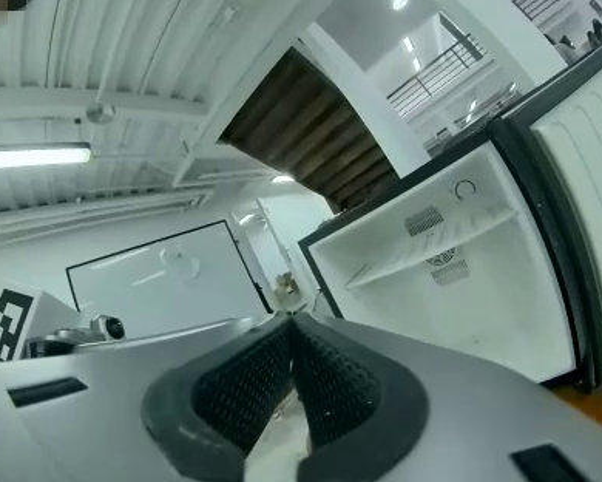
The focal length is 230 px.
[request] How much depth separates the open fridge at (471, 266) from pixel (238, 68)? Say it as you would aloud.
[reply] one hundred six centimetres
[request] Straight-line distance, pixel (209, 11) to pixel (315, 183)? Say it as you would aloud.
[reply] two hundred thirty-nine centimetres
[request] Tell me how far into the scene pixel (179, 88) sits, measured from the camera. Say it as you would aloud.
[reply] one hundred sixty-three centimetres
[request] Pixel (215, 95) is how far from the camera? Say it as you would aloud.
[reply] one hundred seventy-nine centimetres
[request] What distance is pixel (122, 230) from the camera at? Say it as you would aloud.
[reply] two hundred fifty-three centimetres
